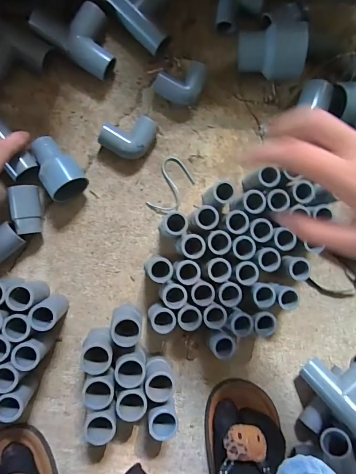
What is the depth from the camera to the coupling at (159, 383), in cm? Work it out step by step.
Edges: (159, 356), (159, 404)
Physical size across the view ≈ 5.7 cm
Size in the image = 404 - 356 = 48 px
Focal length ≈ 320 px
Distance = focal length × physical size / size in the image = 320 × 5.7 / 48 = 38.0 cm
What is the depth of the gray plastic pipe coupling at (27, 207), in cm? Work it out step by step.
Edges: (22, 185), (28, 234)
Physical size across the view ≈ 6.0 cm
Size in the image = √((28 - 22)² + (234 - 185)²) = 49 px
Distance = focal length × physical size / size in the image = 320 × 6.0 / 49 = 39.2 cm
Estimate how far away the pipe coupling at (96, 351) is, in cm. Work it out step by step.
Edges: (96, 328), (96, 376)
Physical size across the view ≈ 5.5 cm
Size in the image = 376 - 328 = 48 px
Distance = focal length × physical size / size in the image = 320 × 5.5 / 48 = 36.7 cm
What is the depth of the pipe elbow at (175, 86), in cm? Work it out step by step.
Edges: (153, 83), (204, 83)
Physical size across the view ≈ 6.5 cm
Size in the image = 204 - 153 = 51 px
Distance = focal length × physical size / size in the image = 320 × 6.5 / 51 = 40.8 cm
